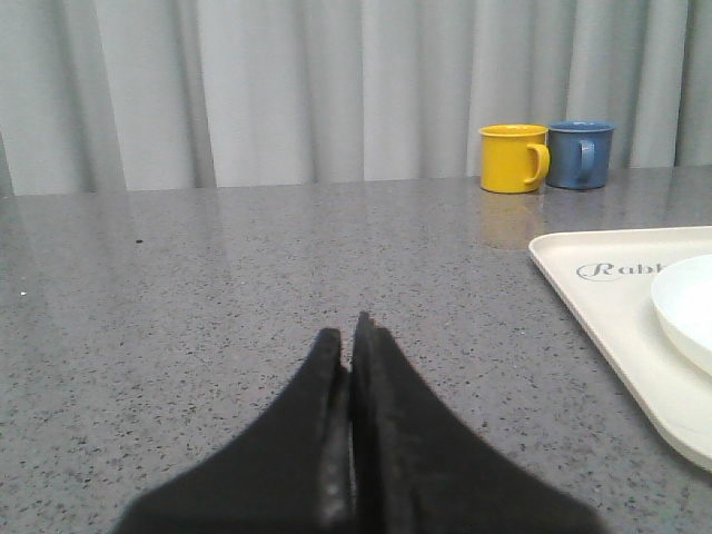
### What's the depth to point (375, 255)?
46.1 cm

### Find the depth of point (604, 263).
41.3 cm

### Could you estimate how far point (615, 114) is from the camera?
69.7 cm

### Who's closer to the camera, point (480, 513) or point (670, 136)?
point (480, 513)

